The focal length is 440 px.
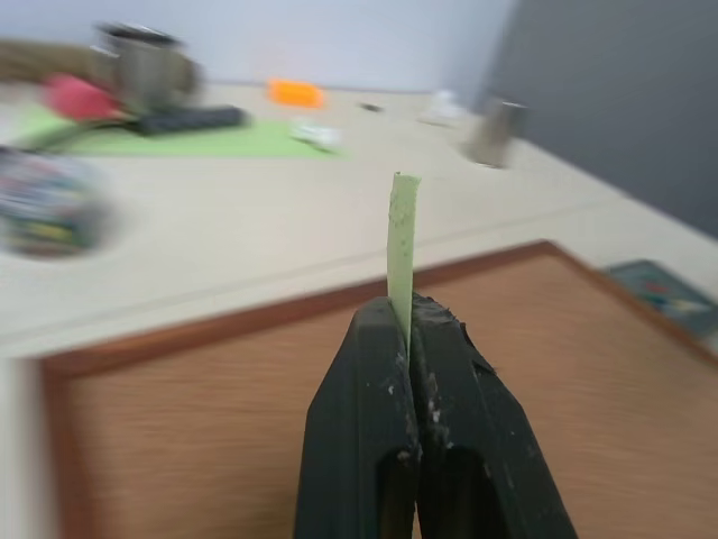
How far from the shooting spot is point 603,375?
0.269m

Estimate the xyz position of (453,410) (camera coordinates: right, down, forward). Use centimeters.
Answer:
(1.3, 1.9, 6.0)

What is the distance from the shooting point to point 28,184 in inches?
9.96

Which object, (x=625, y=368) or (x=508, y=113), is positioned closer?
(x=625, y=368)

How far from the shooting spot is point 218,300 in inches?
10.48

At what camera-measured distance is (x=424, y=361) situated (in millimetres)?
68

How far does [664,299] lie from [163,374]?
16.16 inches

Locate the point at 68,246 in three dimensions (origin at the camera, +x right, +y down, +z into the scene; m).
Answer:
(-0.175, -0.017, 0.260)

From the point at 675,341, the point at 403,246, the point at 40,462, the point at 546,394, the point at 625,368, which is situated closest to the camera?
the point at 403,246

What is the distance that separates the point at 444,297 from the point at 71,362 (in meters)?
0.218

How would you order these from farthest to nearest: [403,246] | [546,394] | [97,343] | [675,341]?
[675,341] → [546,394] → [97,343] → [403,246]

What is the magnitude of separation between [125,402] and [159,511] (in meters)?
0.053

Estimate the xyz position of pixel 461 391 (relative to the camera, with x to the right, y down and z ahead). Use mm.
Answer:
(15, 17, 63)

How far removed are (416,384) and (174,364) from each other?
174mm

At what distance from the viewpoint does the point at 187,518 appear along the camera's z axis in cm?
15.7

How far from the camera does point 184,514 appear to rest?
157 millimetres

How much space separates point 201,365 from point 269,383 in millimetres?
35

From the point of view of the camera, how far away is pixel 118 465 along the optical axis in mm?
166

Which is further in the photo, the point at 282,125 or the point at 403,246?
the point at 282,125

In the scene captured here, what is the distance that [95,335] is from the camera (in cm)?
22.4

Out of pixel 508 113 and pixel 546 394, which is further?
pixel 508 113

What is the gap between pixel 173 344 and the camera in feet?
0.714

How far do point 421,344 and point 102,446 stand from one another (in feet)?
0.522
